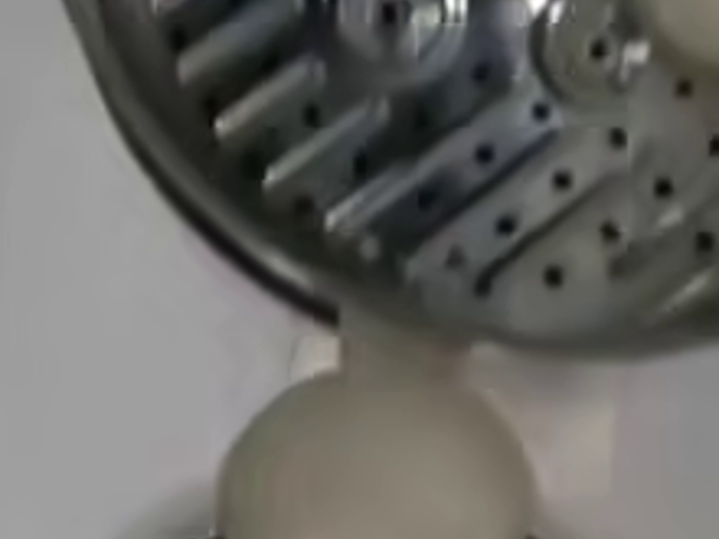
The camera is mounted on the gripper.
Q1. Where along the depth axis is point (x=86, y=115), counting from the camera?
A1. 49.5 cm.

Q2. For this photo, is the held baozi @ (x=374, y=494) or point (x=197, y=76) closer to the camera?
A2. The held baozi @ (x=374, y=494).

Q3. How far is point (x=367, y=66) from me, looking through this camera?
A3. 35.9 cm.

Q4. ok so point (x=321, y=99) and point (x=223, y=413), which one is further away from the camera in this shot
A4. Point (x=223, y=413).

